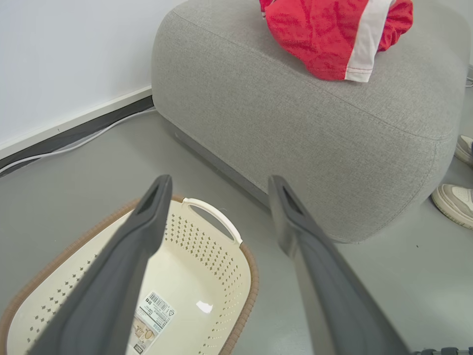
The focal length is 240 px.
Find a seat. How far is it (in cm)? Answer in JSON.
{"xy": [315, 128], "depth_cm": 31.9}
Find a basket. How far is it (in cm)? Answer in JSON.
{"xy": [202, 246], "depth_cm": 39.6}
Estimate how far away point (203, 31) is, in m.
0.382
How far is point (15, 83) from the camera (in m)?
0.412
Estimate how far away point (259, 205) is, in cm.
52.0
